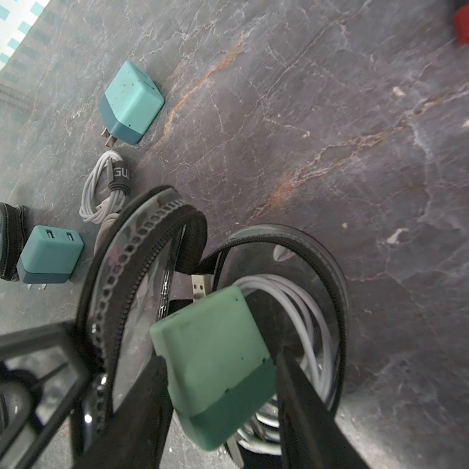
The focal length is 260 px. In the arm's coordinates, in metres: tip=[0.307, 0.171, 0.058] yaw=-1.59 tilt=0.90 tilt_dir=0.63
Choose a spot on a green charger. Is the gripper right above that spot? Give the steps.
Green charger: at (205, 336)
Spot straight below the gripper: (228, 372)
Gap right in the image ≈ -0.008 m
Gap up in the image ≈ 0.012 m
Image right, in the arm's axes = (cos(yaw), sin(yaw)) = (cos(-1.59), sin(-1.59)) = (-0.019, -1.000)
Image up, in the arm's axes = (-sin(yaw), cos(yaw)) = (1.000, -0.019)
Move = gap right * image right + gap up * image up = -0.008 * (-0.019, -1.000) + 0.012 * (1.000, -0.019) = (0.012, 0.008) m
Goal = tip + move = (0.307, 0.171) + (0.012, 0.008) = (0.319, 0.179) m
Length of the move = sqrt(0.012^2 + 0.008^2) = 0.014 m
Lined up (within 0.02 m)? 0.014 < 0.02, so yes
